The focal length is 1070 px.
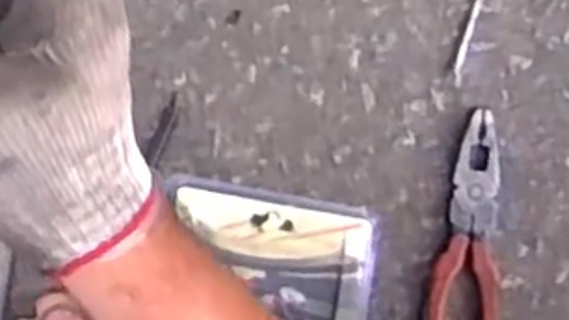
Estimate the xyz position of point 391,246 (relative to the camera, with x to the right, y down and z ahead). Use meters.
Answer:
(0.070, 0.057, 0.702)

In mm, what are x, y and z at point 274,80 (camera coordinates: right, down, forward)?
(-7, -50, 689)

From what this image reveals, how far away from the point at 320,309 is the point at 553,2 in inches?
9.69

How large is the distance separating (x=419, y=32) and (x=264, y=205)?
0.148 m

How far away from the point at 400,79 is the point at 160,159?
162mm

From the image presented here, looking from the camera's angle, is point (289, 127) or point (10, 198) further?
point (289, 127)

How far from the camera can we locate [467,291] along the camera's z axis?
0.697 metres

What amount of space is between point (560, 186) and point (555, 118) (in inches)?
1.77

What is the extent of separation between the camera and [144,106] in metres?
0.689

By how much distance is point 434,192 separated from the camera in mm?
694

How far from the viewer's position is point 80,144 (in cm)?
33.2

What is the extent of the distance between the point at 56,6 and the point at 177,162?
0.370m

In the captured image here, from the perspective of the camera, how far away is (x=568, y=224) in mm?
706

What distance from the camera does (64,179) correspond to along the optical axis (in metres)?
0.334

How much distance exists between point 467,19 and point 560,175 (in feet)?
0.389

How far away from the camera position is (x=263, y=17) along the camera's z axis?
0.689m

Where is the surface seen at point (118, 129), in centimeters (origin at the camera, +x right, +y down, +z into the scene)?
(-5.3, -1.0, 34.3)

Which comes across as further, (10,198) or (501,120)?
(501,120)

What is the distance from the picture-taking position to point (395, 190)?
2.297ft

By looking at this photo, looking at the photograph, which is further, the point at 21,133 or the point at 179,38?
the point at 179,38

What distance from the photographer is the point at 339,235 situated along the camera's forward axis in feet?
2.251
